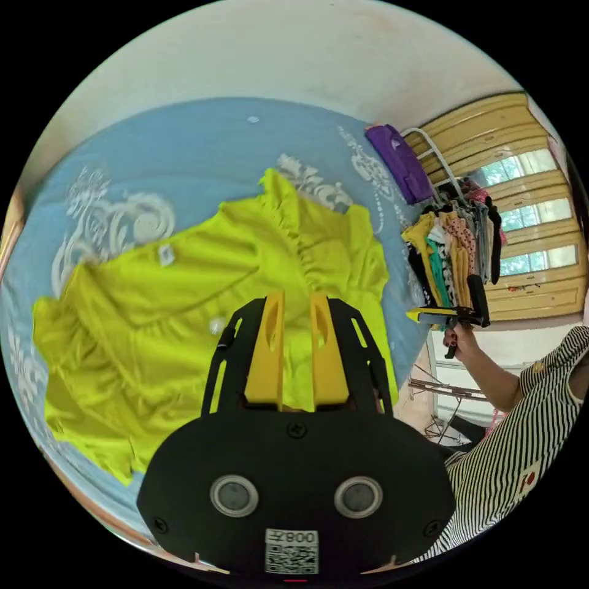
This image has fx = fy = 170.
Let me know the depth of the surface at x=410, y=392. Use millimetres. 1839mm
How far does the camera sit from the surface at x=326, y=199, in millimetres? 361mm
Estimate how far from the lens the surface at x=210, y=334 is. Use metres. 0.207m
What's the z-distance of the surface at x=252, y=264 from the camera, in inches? 9.6in
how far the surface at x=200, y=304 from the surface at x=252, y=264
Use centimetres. 9.4cm
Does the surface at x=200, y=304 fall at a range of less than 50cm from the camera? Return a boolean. True
